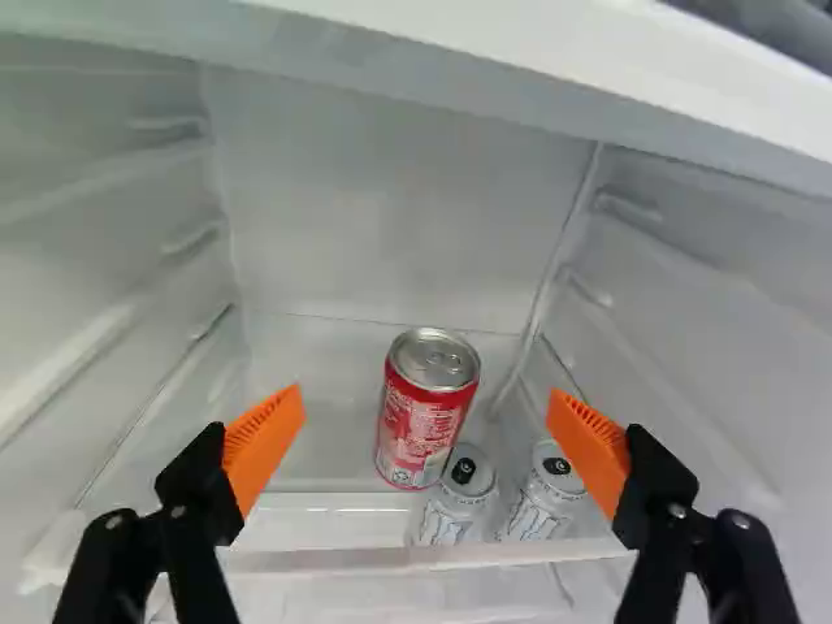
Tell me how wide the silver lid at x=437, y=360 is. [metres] approximately 0.054 m
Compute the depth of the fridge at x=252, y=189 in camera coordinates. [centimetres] approximately 31.1 cm
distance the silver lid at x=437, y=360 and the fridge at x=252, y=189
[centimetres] approximately 27.3 cm
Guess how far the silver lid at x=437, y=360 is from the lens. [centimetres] approximately 18.5 cm
